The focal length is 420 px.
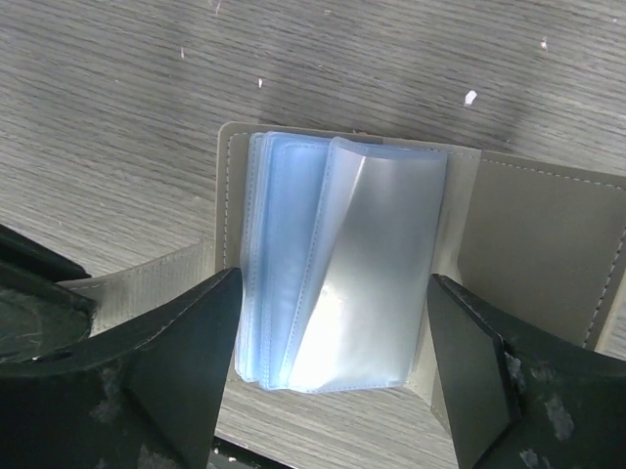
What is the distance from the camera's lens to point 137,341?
0.288 ft

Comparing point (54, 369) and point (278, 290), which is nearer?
point (54, 369)

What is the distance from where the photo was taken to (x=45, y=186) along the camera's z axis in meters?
0.205

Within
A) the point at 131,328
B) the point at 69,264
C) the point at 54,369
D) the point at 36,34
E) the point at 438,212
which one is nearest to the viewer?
the point at 54,369

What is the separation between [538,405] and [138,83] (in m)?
0.183

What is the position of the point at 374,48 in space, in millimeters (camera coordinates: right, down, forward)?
(23, -69, 155)

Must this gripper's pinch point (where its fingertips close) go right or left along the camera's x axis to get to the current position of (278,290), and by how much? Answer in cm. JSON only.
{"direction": "left", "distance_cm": 1.8}

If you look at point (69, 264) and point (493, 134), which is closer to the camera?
point (69, 264)

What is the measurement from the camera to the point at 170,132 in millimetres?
183

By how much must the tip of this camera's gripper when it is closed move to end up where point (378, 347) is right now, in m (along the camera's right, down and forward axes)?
(0.018, 0.024, 0.004)

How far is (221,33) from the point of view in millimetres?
168

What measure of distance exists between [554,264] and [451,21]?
93 millimetres

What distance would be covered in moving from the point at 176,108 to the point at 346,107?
7.2 cm

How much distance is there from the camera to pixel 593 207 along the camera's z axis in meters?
0.099

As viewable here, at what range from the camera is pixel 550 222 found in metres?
0.109

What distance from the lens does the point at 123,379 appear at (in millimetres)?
72

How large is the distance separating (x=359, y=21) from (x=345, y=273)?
92 mm

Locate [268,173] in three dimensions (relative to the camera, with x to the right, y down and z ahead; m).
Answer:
(-0.014, -0.020, 0.138)

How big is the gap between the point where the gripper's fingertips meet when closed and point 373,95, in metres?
0.073

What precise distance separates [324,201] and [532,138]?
81mm

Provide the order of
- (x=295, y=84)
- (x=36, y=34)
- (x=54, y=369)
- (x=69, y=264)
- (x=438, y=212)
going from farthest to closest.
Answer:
(x=36, y=34), (x=295, y=84), (x=438, y=212), (x=69, y=264), (x=54, y=369)

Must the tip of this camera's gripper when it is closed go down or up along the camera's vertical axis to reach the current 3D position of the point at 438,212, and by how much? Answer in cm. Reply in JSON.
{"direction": "up", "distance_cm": 2.5}

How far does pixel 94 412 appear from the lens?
0.064 m

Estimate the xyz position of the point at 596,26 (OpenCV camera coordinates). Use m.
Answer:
(0.096, -0.070, 0.136)

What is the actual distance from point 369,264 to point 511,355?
0.069 metres

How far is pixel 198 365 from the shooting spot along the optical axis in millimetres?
108

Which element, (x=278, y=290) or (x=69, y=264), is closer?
(x=69, y=264)
